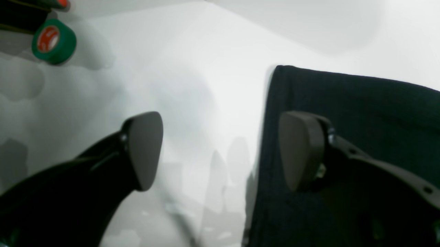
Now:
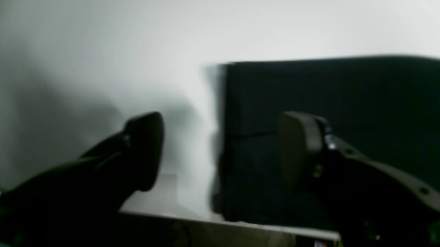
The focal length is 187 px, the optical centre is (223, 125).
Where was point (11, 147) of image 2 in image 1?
out of view
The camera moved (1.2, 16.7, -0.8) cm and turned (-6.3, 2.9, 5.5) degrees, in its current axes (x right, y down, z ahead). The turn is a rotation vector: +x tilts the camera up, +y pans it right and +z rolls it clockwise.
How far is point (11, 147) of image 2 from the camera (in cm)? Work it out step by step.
Same point in image 1: out of view, so can't triangulate
Estimated depth ≈ 24.6 cm
